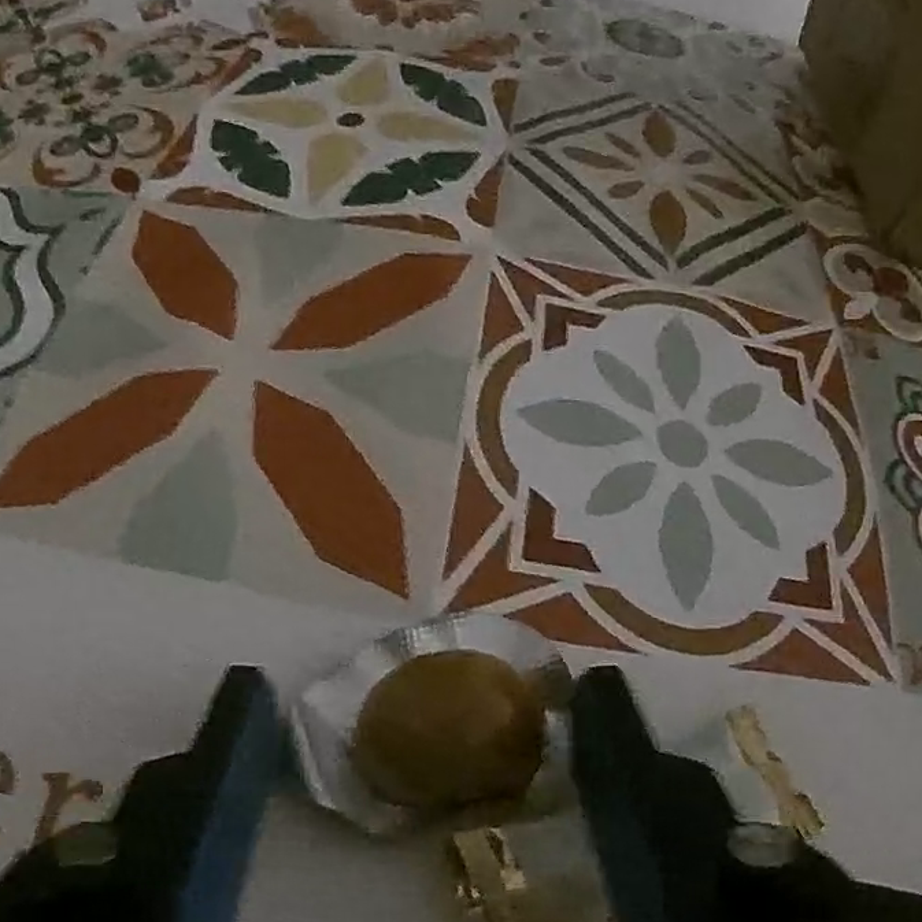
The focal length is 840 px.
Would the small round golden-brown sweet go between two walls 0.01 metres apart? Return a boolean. false
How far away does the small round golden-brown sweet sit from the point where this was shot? about 0.111 metres
